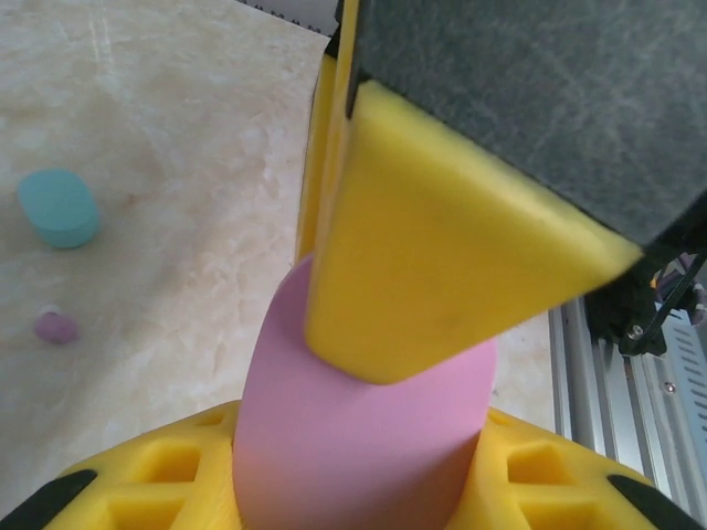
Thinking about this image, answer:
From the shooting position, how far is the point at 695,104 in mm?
39

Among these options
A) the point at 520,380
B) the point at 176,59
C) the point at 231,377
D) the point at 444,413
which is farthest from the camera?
the point at 176,59

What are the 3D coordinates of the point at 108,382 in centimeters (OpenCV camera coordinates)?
(-14.0, 6.7, 25.4)

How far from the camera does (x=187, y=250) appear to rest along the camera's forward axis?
0.323 m

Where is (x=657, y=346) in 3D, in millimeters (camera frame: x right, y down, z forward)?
(278, 69, 384)

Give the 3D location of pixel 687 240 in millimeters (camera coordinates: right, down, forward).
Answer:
(276, -23, 347)

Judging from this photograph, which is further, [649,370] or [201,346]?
[649,370]

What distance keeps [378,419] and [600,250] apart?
0.041m

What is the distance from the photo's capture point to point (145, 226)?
326 mm

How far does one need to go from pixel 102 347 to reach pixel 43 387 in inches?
1.41

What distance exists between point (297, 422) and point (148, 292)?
25.9 centimetres

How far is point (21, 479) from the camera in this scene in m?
0.216

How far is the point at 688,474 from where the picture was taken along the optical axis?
0.320 metres

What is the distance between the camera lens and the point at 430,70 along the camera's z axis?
0.043 meters

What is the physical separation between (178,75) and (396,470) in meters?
0.480

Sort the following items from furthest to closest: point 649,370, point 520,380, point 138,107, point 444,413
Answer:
point 138,107, point 649,370, point 520,380, point 444,413

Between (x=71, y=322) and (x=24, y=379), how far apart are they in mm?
38

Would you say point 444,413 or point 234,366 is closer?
point 444,413

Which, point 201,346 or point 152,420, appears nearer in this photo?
point 152,420

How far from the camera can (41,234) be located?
0.284 metres

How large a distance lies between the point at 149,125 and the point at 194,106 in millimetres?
53

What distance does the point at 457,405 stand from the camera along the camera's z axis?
0.231 ft

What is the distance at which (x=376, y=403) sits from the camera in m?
0.069
